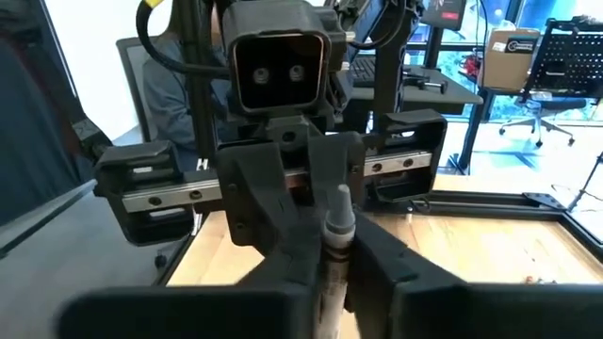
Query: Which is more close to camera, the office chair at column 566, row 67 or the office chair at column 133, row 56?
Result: the office chair at column 133, row 56
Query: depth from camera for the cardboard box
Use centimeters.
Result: approximately 192.7 cm
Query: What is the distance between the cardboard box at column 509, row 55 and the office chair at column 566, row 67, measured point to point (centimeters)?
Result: approximately 31.9 cm
